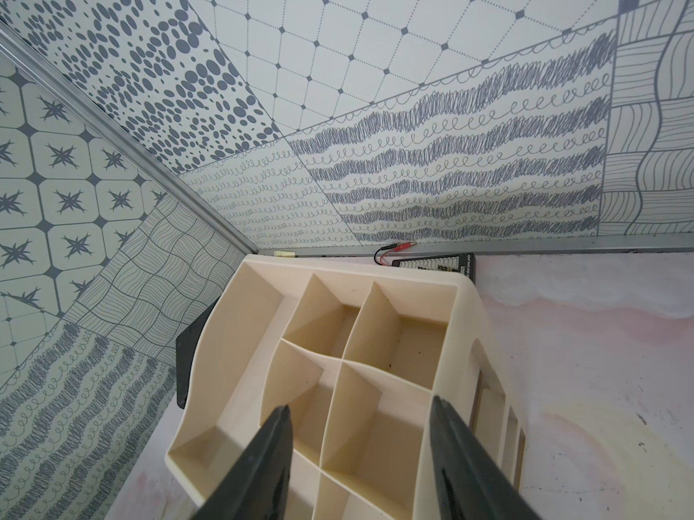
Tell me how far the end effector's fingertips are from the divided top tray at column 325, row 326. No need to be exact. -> 13 cm.
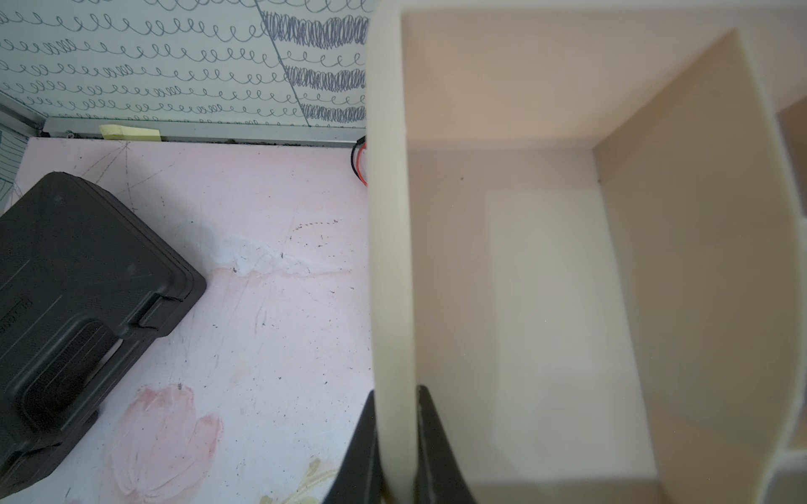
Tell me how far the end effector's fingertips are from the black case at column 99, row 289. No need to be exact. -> 33 cm.
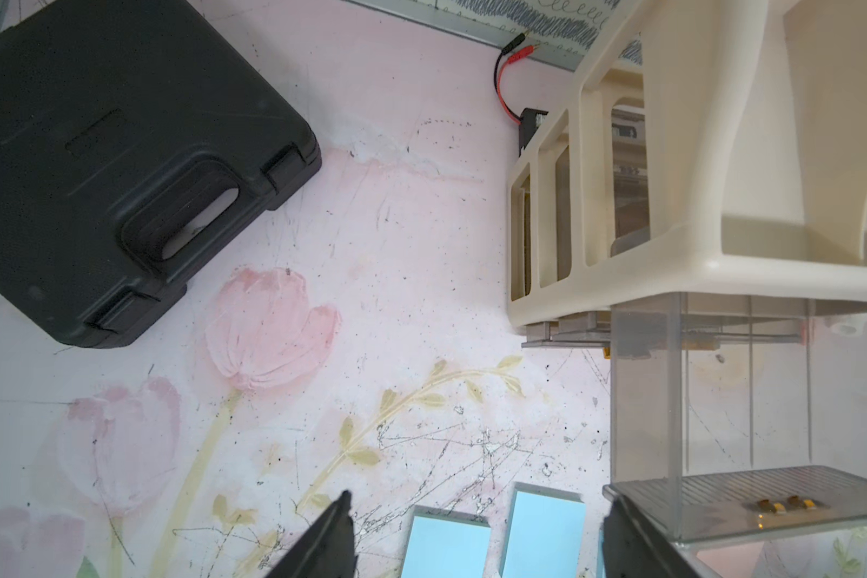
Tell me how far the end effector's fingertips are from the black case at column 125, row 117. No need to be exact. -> 37 cm.
